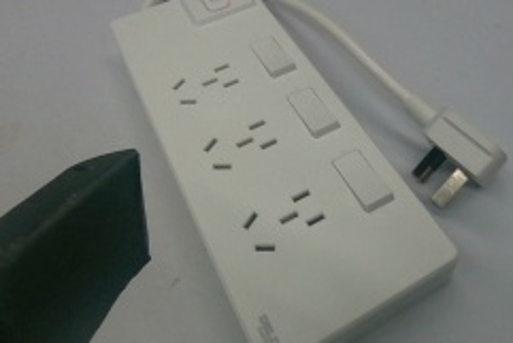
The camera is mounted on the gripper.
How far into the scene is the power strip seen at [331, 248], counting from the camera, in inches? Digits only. 7.0
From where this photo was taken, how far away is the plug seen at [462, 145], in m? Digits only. 0.203
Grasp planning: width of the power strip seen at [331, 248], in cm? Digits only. 8.3
